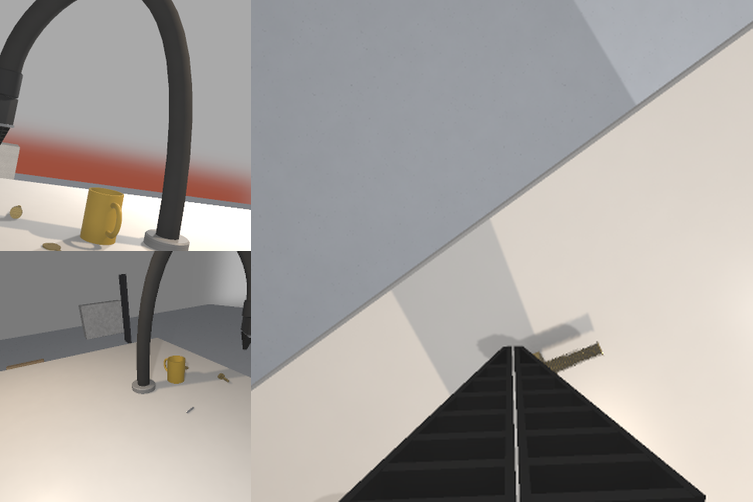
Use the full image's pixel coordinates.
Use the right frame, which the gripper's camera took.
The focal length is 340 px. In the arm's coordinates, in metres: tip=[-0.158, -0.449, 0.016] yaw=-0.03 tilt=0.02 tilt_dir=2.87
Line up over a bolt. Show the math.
Bolt: pixel (571, 358)
Spot straight below the gripper: (514, 265)
Offset right in the image ≈ 0.036 m
Offset up in the image ≈ -0.058 m
Image right, in the arm's axes = (cos(yaw), sin(yaw)) = (cos(-0.03), sin(-0.03)) = (1.000, -0.030)
Image up, in the arm's axes = (-sin(yaw), cos(yaw)) = (0.030, 1.000)
Move = offset right × image right + offset up × image up = 0.036 × (1.000, -0.030) + (-0.058) × (0.030, 1.000) = (0.034, -0.059) m
Goal = tip + move = (-0.158, -0.449) + (0.034, -0.059) = (-0.124, -0.508) m
Distance to move = √(0.034² + (-0.059)²) = 0.068 m
Lined up before the move (within 0.02 m)? 0.068 ≥ 0.02, so no
